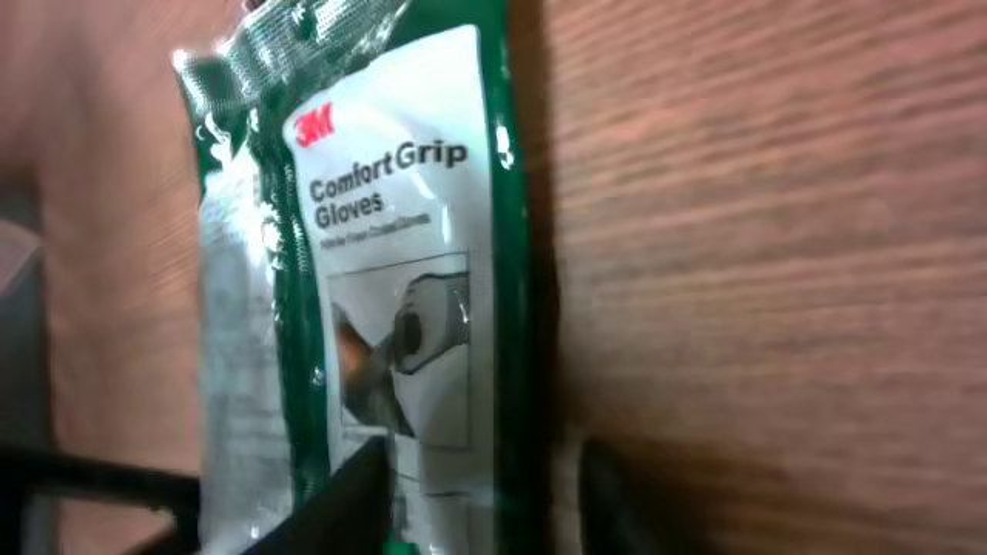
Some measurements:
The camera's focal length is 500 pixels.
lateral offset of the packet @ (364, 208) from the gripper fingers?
From here, 2.7 centimetres to the left.
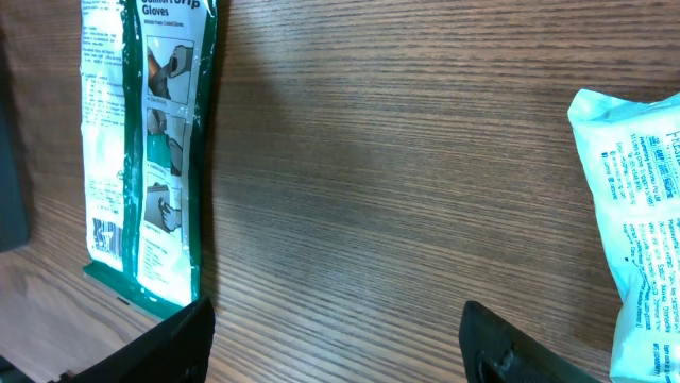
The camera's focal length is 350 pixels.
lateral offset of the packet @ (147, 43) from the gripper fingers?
From here, 12.8 centimetres to the left.
